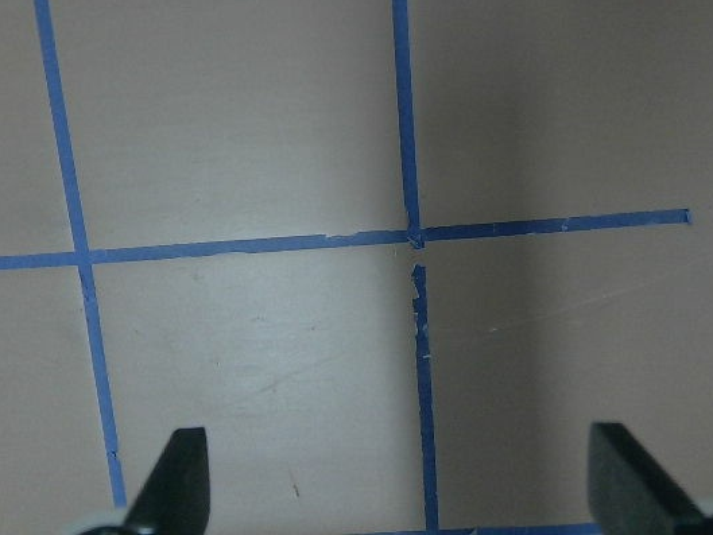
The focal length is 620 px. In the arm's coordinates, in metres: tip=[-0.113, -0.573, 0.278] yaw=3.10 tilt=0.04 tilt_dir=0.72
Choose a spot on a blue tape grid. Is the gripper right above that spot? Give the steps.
Blue tape grid: pixel (53, 55)
Going straight down, the gripper lands at: (377, 239)
Error right in the picture ≈ -0.218 m
Error up in the picture ≈ 0.133 m
Picture right, in the arm's axes = (cos(yaw), sin(yaw)) = (cos(3.10), sin(3.10)) = (-0.999, 0.042)
Picture up, in the arm's axes = (-sin(yaw), cos(yaw)) = (-0.042, -0.999)
Move = error right × picture right + error up × picture up = -0.218 × (-0.999, 0.042) + 0.133 × (-0.042, -0.999) = (0.212, -0.142) m
Goal = tip + move = (-0.113, -0.573) + (0.212, -0.142) = (0.099, -0.715) m
Distance to move = √(0.212² + (-0.142)²) = 0.255 m
Lined up (within 0.02 m)? 0.255 ≥ 0.02, so no
